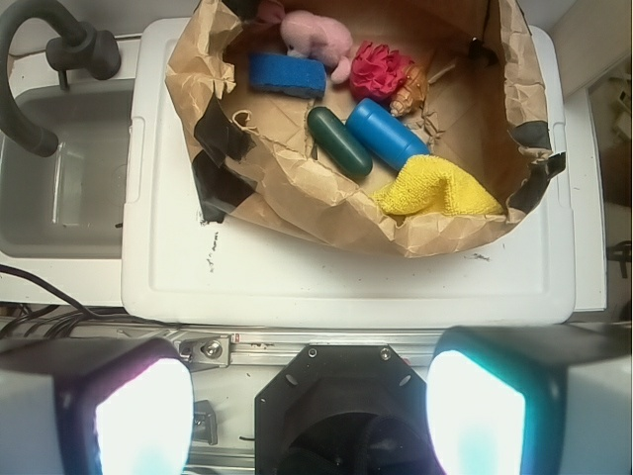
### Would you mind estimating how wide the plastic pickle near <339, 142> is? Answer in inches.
roughly 1.0 in

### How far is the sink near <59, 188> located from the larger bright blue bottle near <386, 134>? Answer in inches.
The distance is about 12.0 in.

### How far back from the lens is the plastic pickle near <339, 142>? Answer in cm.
Around 27.1 cm.

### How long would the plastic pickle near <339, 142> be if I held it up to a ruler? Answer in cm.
7.3 cm, roughly.

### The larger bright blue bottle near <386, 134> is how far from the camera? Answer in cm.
About 26.5 cm from the camera.

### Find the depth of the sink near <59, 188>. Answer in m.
Its depth is about 0.299 m.

